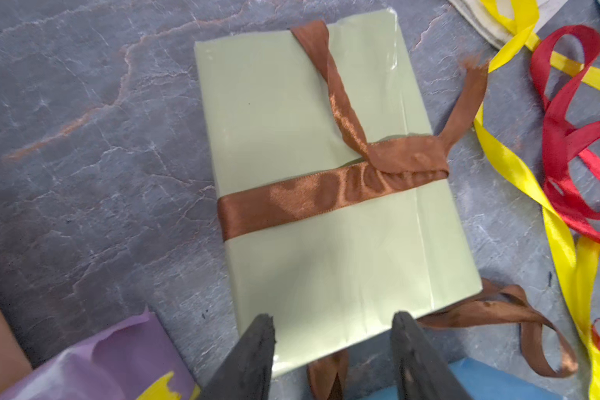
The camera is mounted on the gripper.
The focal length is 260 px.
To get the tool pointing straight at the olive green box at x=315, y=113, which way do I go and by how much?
7 millimeters to the left and 52 millimeters up.

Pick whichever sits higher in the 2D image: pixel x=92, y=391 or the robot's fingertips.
The robot's fingertips.

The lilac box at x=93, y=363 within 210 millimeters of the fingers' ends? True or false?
True.

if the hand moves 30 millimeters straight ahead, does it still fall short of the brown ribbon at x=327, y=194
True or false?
True.

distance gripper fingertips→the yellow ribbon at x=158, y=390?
79 millimeters.

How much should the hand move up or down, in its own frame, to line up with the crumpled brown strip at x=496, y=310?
90 millimeters down.

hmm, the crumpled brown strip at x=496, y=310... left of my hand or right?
Right.

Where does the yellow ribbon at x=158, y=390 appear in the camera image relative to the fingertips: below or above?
Below.

